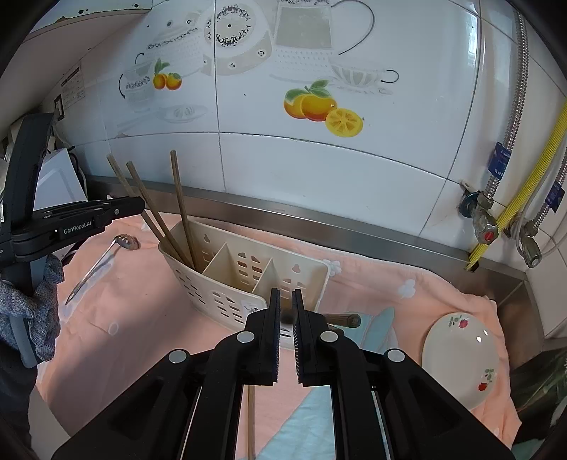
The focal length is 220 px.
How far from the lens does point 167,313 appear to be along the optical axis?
1.028ft

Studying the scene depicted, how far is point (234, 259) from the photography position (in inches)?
10.90

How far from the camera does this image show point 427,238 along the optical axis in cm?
29.6

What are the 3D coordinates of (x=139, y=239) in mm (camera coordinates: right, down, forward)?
(-323, -4, 417)

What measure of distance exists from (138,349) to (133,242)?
0.24m

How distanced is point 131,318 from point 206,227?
0.23m

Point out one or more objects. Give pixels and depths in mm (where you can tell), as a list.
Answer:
- loose chopstick (251,421): 209 mm
- cream slotted utensil holder (248,276): 290 mm
- small flowered plate (461,357)

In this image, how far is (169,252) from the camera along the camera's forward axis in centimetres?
24.5

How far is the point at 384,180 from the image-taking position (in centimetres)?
26.3

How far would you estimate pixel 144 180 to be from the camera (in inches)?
15.81

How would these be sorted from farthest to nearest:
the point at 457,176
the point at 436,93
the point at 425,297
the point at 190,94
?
the point at 425,297, the point at 190,94, the point at 457,176, the point at 436,93

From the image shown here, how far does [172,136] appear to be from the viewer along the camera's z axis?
308 mm

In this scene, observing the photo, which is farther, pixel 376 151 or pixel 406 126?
pixel 376 151

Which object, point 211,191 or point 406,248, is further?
point 211,191

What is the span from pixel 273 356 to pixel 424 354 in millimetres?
314

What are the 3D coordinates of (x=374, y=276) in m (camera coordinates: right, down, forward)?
(0.149, 0.058, 0.332)

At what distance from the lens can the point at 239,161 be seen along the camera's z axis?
12.28 inches

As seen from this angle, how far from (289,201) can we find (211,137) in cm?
16.0
